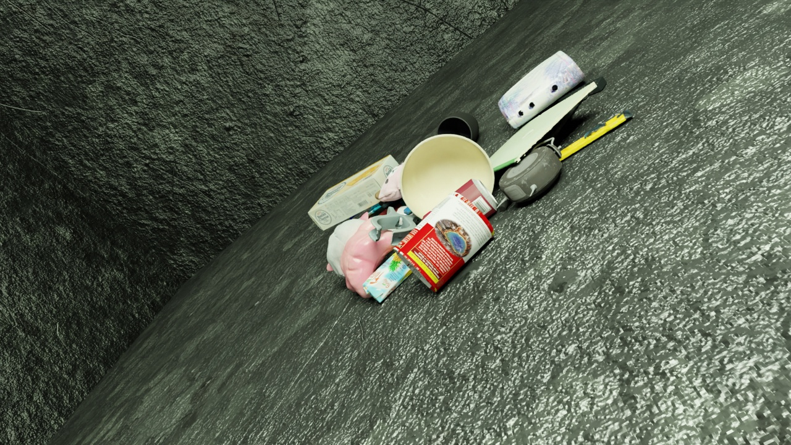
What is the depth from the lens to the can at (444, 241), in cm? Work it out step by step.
Edges: (413, 272), (478, 209)
True size across the line of sight ≈ 12.8 cm
Size in the image = √((478 − 413)² + (272 − 209)²) = 91 px
Focal length ≈ 570 px
Distance from the camera = focal length × true size / size in the image = 570 × 12.8 / 91 = 80.2 cm
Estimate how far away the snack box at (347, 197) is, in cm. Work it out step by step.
Edges: (308, 214), (398, 163)
True size across the line of sight ≈ 22.6 cm
Size in the image = √((398 − 308)² + (214 − 163)²) = 103 px
Distance from the camera = focal length × true size / size in the image = 570 × 22.6 / 103 = 125.1 cm
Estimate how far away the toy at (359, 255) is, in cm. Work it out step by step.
Edges: (367, 213), (338, 274)
True size across the line of sight ≈ 12.3 cm
Size in the image = √((367 − 338)² + (274 − 213)²) = 68 px
Distance from the camera = focal length × true size / size in the image = 570 × 12.3 / 68 = 103.1 cm
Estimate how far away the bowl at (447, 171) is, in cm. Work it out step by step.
Edges: (400, 189), (488, 156)
True size across the line of sight ≈ 15.5 cm
Size in the image = √((488 − 400)² + (189 − 156)²) = 94 px
Distance from the camera = focal length × true size / size in the image = 570 × 15.5 / 94 = 94.0 cm
